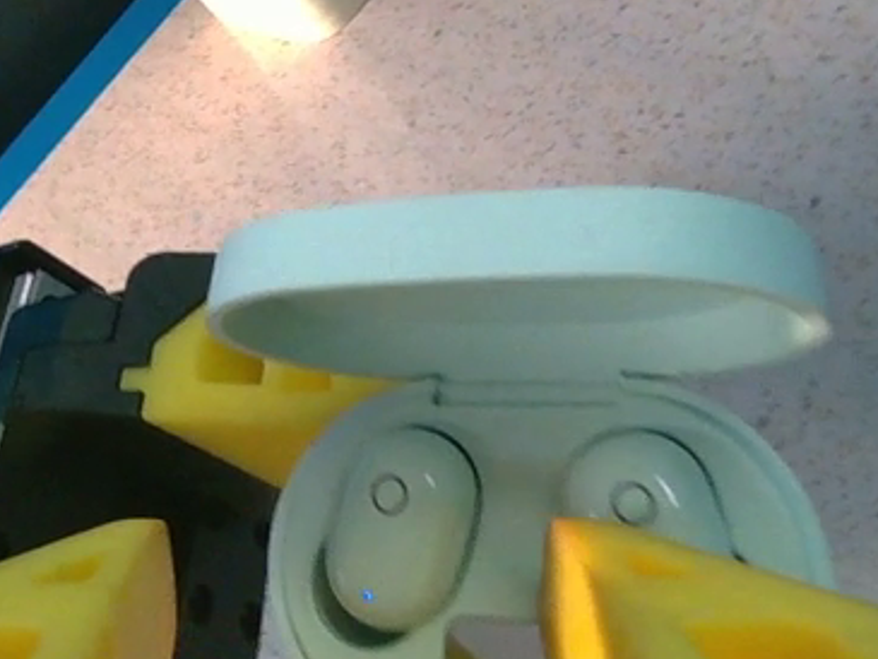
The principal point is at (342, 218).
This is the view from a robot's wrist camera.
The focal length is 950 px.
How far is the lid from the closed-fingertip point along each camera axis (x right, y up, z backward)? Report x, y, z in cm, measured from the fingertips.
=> [1.3, 3.0, 1.6]
